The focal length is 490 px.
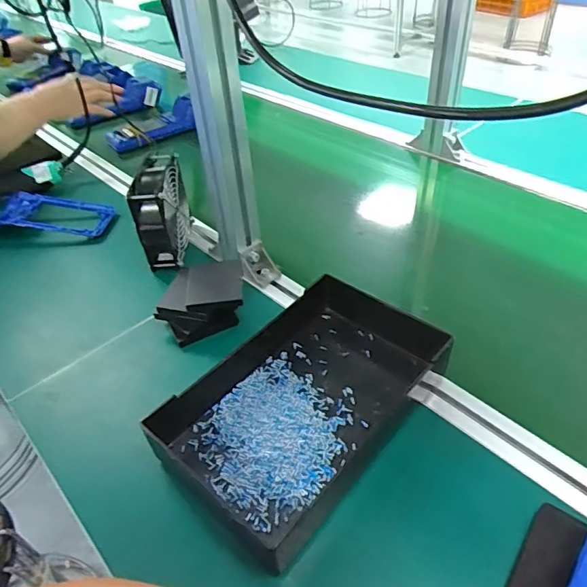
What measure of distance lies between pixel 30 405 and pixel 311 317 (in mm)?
306

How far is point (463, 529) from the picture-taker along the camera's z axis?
388mm

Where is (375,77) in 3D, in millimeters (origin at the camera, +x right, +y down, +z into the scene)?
(256, -674, 1533)

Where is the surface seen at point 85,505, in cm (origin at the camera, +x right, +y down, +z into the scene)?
(-19.7, 20.1, 46.3)

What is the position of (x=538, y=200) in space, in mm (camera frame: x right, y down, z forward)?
(377, -143, 755)

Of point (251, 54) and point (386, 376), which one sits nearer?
point (386, 376)

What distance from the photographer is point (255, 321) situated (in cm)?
59.7

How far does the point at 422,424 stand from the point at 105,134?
2.620 ft

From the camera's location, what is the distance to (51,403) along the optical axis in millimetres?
507

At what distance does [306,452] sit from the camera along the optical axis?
43.8cm

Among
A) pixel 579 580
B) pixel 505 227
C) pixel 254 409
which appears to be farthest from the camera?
pixel 505 227

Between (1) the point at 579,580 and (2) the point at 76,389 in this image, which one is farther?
(2) the point at 76,389

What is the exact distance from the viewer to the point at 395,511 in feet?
1.32

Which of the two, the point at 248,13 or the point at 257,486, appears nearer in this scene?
the point at 257,486

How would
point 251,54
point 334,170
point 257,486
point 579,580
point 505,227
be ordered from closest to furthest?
point 579,580
point 257,486
point 505,227
point 334,170
point 251,54

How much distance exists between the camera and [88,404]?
1.712ft

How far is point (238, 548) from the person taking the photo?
384 millimetres

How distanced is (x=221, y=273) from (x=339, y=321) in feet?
0.52

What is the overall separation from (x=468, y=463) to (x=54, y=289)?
69.1 cm

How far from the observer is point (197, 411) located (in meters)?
0.46

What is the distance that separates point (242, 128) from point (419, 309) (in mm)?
301

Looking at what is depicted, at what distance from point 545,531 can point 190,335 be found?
382 mm

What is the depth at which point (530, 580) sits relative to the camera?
1.155 ft
